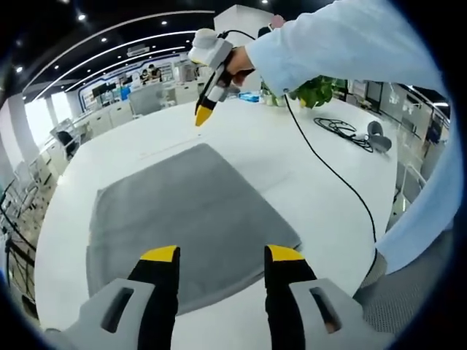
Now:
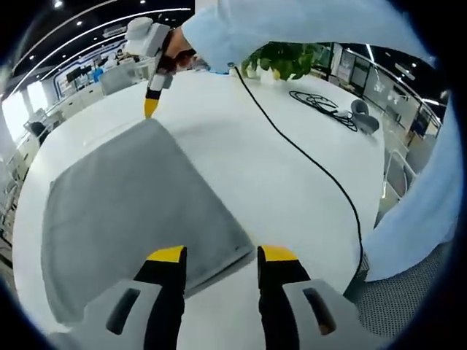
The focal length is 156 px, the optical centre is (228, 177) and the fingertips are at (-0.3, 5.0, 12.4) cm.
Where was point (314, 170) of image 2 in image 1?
[337, 183]
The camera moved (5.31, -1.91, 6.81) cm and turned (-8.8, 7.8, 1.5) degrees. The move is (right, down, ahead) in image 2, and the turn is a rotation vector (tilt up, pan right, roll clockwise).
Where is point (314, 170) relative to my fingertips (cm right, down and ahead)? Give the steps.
Same point in image 1: (337, 183)
Lens distortion: too large to triangulate
Depth: about 24.9 cm
Right of the camera: about 15.6 cm
Down from the camera: about -1.4 cm
From the fingertips = (right, down, depth) - fingertips = (15.6, -1.4, 24.9) - (-0.3, 5.0, 12.4) = (15.9, -6.4, 12.5) cm
Would the fingertips close on that exact spot? no
